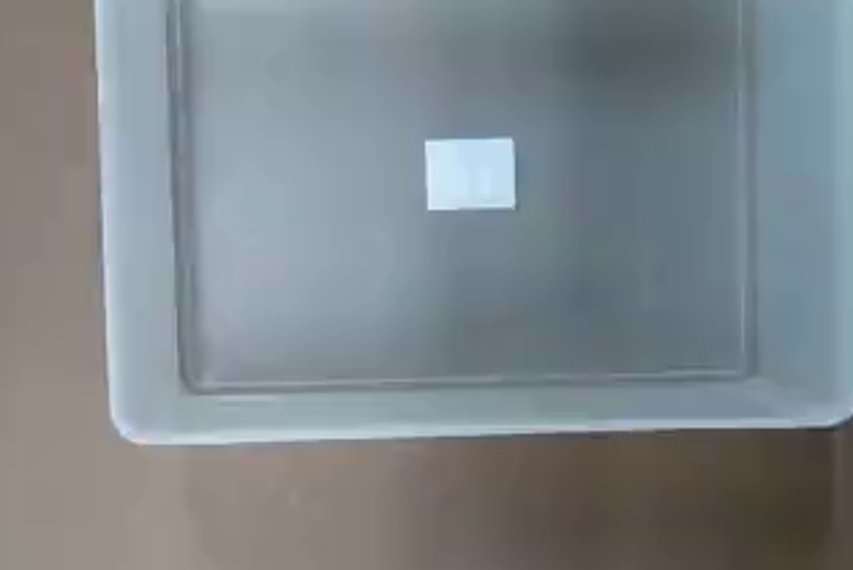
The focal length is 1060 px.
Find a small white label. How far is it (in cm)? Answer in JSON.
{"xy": [470, 173], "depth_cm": 54.9}
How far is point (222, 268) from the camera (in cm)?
55.2
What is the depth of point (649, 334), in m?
0.555
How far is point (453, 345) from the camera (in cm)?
55.5
